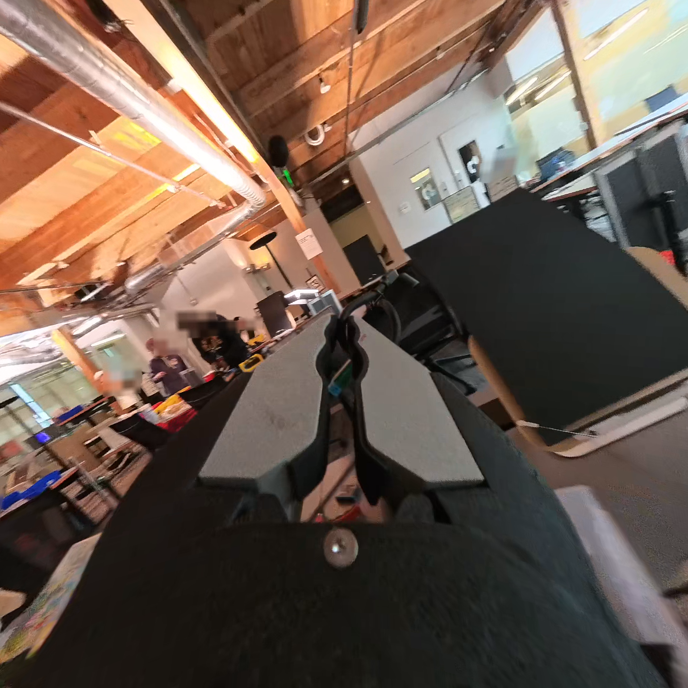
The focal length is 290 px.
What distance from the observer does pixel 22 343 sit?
4891mm

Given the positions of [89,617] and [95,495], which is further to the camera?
[95,495]

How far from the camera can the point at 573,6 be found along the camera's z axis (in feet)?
13.52

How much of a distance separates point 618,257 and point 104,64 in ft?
7.86

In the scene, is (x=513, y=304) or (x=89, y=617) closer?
(x=89, y=617)

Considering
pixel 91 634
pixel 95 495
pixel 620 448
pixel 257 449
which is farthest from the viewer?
pixel 95 495

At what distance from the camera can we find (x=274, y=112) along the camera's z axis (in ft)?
13.81

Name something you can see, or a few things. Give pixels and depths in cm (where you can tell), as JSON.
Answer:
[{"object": "wooden ceiling", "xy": [108, 185], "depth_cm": 360.6}, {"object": "black cable", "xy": [370, 295]}]

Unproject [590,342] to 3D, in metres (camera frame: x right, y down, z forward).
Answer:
(0.394, -0.002, 0.467)

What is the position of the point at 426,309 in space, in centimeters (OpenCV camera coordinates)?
(57.2, -24.1, 202.9)

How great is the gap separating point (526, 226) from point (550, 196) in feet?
10.03

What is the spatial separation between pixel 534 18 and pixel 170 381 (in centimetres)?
746.7

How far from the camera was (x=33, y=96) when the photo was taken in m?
2.28

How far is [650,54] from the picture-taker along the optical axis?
4.30 meters

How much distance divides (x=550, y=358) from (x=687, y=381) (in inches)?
6.85

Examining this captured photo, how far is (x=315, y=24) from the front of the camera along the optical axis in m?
3.13

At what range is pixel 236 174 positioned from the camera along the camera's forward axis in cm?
343.8

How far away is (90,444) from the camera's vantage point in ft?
15.63
